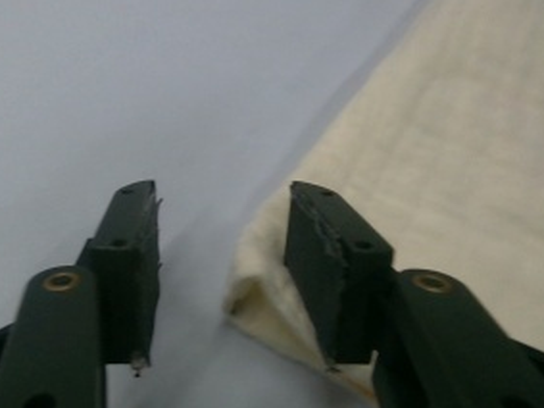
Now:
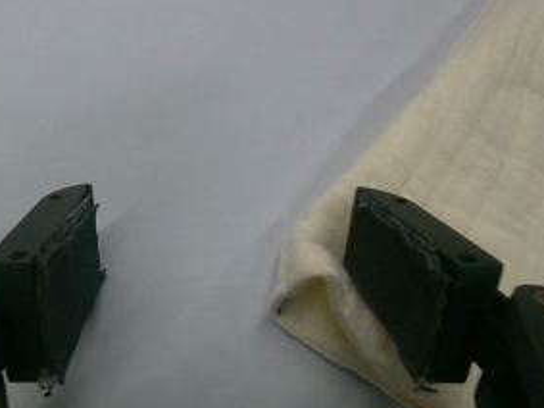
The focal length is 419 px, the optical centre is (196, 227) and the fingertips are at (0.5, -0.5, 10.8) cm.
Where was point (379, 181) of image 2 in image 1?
[322, 179]
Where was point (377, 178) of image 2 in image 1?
[320, 176]
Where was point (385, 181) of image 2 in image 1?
[327, 179]
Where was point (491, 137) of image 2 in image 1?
[427, 127]
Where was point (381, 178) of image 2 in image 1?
[323, 175]
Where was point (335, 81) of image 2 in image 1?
[290, 89]
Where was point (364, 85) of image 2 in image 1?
[318, 90]
